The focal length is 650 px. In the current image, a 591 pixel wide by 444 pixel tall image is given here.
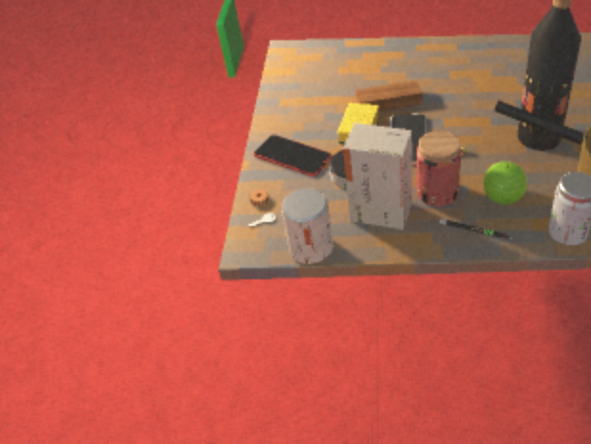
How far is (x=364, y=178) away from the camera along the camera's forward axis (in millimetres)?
1062

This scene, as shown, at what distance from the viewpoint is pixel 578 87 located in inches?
52.49

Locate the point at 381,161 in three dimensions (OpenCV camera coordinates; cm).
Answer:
(13.6, -9.6, 102.1)

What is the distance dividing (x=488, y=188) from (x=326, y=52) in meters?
0.61

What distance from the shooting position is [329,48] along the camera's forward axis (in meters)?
1.54

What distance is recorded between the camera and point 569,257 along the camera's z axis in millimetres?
1032

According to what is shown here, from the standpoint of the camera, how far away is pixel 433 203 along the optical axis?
1138 mm

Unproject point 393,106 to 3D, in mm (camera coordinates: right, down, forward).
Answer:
(204, -245, 1349)

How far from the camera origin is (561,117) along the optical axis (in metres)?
1.16

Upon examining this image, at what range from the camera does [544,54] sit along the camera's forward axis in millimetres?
1063

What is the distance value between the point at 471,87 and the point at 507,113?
10.50 inches

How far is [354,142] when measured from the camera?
1034 mm

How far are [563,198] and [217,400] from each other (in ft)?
4.35

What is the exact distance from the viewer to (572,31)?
103.6cm

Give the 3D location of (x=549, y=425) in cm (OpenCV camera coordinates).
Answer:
(71.1, 57.3, 178.9)

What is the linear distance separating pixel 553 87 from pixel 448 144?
232 millimetres

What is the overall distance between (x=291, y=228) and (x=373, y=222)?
0.17 m
